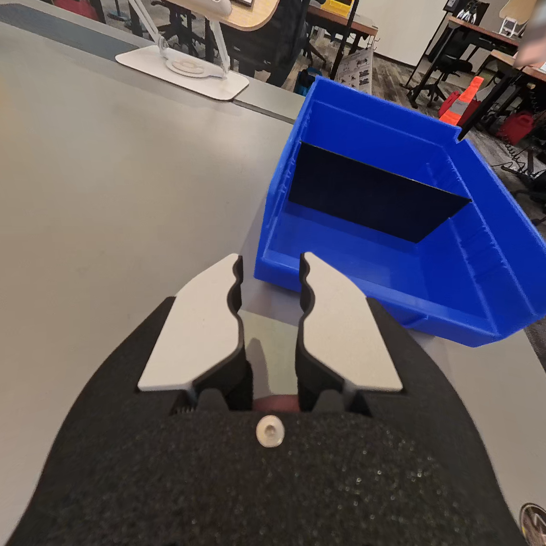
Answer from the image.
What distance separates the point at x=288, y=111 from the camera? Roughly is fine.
~48 centimeters

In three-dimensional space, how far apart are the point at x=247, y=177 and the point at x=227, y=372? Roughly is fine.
~30 centimeters

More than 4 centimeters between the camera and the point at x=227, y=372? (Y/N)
Y

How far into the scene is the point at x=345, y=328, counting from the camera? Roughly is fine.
~8 centimeters

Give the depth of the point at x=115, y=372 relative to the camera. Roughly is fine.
~6 centimeters

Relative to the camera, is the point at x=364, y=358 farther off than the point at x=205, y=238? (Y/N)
N

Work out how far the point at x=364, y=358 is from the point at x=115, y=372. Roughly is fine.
~7 centimeters

